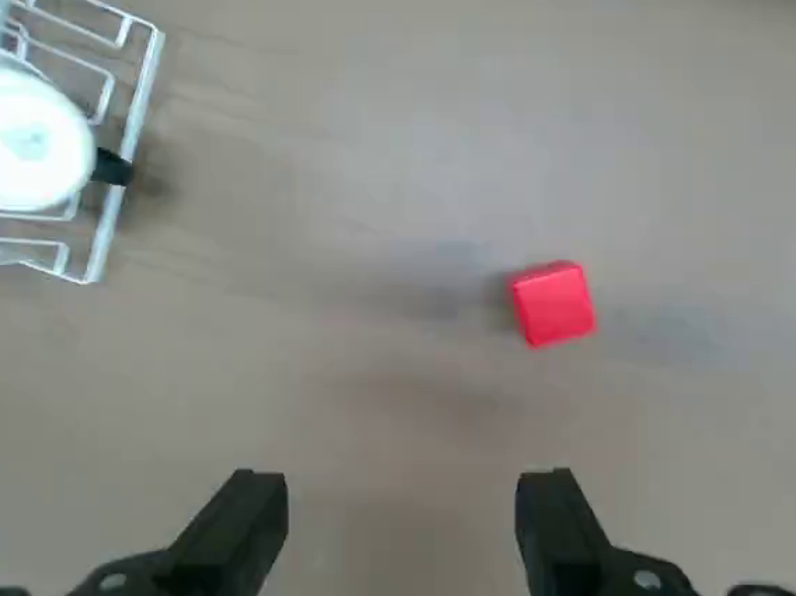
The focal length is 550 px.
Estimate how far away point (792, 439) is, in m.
0.492
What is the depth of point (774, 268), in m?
0.468
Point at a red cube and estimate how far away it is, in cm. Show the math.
Pixel: (552, 300)
Opposite edges: (517, 311), (588, 294)
Size in pixels = √((588 - 517)² + (311 - 294)²) = 73 px
Physical size ≈ 5.0 cm
Distance from the camera = focal length · physical size / size in pixels = 550 · 5.0 / 73 = 37.7 cm
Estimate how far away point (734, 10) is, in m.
0.437
